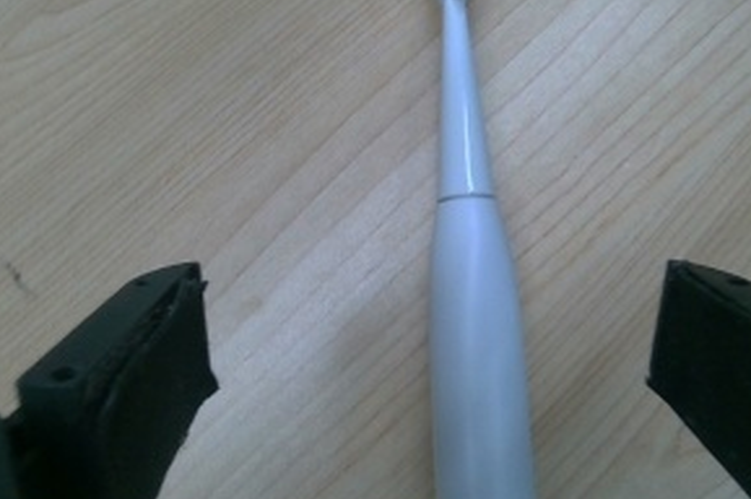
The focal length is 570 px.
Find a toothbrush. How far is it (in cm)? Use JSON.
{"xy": [476, 357], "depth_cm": 14.1}
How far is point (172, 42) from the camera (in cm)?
18.3
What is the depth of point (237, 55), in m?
0.179
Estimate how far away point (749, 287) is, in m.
0.083
